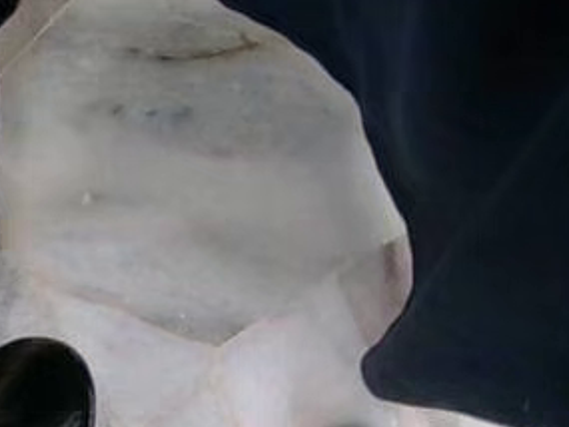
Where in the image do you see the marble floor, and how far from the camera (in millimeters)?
(184, 176), 639 millimeters

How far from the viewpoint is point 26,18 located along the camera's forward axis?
2.199 ft

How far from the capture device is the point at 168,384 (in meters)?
0.620

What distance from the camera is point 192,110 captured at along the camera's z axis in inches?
25.38

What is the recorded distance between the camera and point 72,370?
0.095 metres

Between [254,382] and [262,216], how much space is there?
0.128 m

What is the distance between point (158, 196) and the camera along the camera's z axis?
63.9cm

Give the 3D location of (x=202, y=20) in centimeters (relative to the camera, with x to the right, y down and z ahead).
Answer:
(-6.6, -15.0, 65.3)

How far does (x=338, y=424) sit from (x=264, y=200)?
18.0cm

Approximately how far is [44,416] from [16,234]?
59.9cm

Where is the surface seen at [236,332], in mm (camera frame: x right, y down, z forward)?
(-38, 92, 619)

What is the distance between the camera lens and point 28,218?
0.648 m

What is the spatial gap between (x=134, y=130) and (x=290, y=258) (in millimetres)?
162

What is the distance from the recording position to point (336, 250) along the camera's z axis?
0.618m

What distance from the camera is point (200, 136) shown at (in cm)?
64.1
